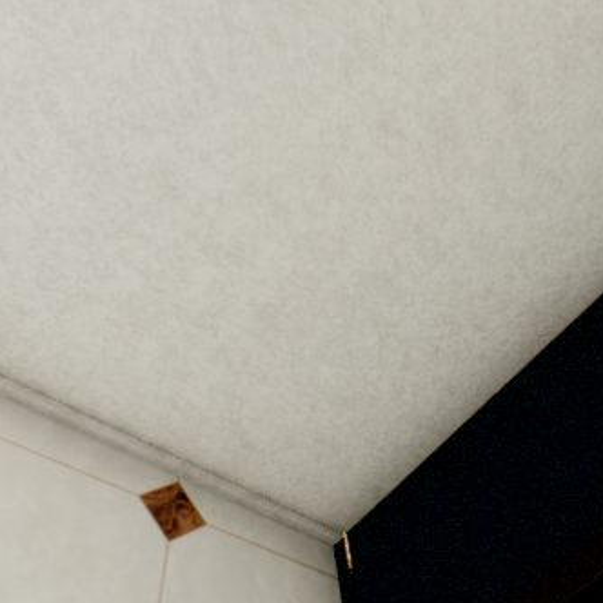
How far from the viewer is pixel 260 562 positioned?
5.93 ft

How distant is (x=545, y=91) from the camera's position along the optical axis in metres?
1.40

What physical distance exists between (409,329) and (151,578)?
95 cm

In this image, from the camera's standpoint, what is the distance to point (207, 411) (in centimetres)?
179

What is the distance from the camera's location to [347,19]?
1310mm

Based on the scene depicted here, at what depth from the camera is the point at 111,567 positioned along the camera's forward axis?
1491 millimetres

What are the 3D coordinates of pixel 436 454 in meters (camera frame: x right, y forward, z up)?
(0.47, 1.91, -0.52)

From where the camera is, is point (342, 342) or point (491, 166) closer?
point (491, 166)

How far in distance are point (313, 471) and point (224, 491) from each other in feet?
0.96

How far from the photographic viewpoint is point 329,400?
5.90ft

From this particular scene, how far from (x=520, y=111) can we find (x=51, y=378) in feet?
4.72

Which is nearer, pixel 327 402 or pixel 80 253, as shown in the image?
pixel 80 253

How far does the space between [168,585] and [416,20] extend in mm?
1521

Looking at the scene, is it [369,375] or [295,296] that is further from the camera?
[369,375]

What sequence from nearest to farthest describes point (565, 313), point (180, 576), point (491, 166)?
point (491, 166), point (180, 576), point (565, 313)

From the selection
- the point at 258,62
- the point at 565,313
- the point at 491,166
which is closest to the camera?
the point at 258,62

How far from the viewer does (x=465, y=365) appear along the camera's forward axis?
5.82ft

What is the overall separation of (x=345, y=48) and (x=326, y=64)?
0.19 ft

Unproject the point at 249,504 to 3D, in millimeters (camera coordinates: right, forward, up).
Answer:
(-160, 1961, -679)

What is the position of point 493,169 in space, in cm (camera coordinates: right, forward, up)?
(51, 148, 35)

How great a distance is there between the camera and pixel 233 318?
1.64 m

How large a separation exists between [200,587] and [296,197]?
3.53 ft

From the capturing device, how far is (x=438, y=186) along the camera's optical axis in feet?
4.92
